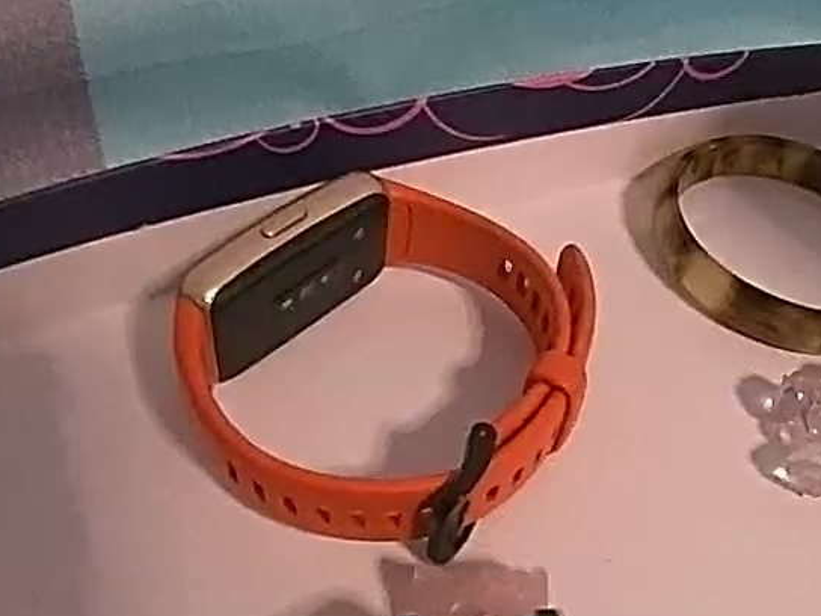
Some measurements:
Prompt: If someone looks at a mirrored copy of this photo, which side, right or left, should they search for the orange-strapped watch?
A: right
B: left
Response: A

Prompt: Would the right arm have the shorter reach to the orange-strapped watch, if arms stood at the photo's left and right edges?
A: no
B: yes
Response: A

